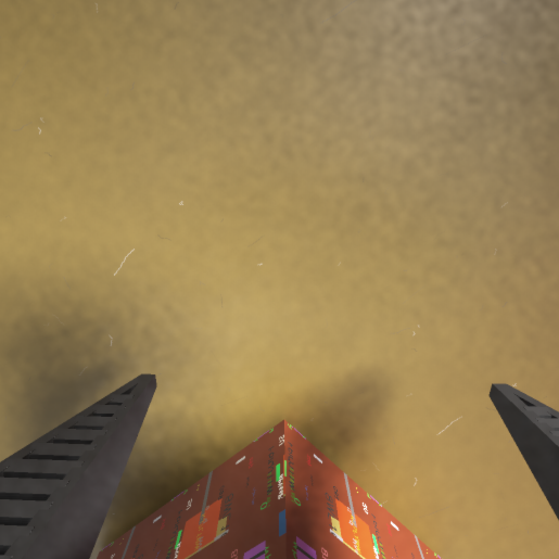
1. How much distance separates the camera from the spot at pixel column 166, row 408, in centimetres?
16.3 cm.
2. closer one? the spot at pixel column 193, row 8 / the spot at pixel column 450, row 437
The spot at pixel column 193, row 8.
3. Which object lies further away from the lens, the spot at pixel column 192, row 143 or the spot at pixel column 280, row 343?
The spot at pixel column 280, row 343.
4. Can you tell how far the spot at pixel column 312, row 114 is from the camera, in centimetres?
12.0 cm.
5. i need the depth for the spot at pixel column 194, row 250
Give it in centimetres.
13.7 cm.
